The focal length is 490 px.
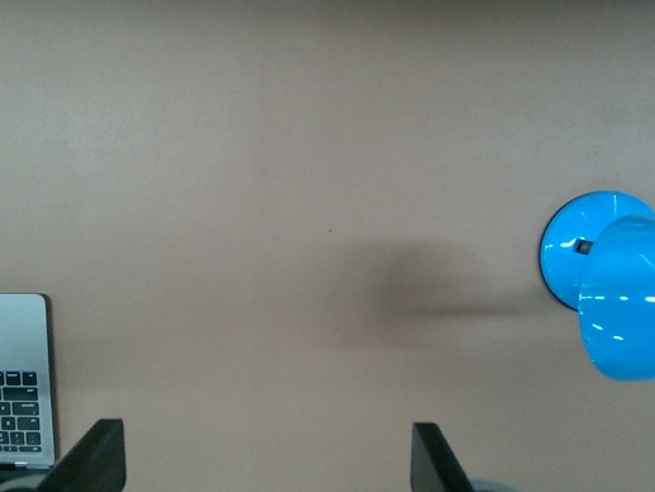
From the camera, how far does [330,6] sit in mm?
533

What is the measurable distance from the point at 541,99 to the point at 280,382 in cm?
43.4

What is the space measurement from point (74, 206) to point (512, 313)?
0.517m

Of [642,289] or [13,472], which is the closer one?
[642,289]

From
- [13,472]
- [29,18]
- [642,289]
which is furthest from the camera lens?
[13,472]

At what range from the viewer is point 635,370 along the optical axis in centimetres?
33.6

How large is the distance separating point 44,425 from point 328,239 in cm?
40.1

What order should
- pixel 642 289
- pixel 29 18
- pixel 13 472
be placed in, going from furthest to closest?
pixel 13 472, pixel 29 18, pixel 642 289

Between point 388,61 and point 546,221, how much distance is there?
0.830 ft

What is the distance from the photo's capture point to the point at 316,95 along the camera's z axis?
54.1 centimetres

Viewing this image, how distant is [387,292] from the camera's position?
566 millimetres

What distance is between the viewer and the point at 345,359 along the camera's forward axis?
0.572m

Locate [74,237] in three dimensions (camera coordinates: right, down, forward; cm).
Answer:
(-28.9, -0.9, 54.4)

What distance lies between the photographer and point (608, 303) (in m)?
0.335

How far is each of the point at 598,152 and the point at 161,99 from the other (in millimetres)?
490

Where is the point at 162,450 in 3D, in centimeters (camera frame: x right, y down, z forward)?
(-19.8, 24.6, 57.3)

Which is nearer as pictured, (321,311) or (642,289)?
(642,289)

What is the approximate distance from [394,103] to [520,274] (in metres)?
0.241

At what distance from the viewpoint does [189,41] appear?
20.83 inches

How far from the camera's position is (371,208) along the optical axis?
0.556 m

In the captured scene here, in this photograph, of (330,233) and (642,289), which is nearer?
(642,289)

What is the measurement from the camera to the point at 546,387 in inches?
23.10

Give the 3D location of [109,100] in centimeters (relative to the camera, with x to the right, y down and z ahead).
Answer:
(-24.1, -16.0, 53.1)
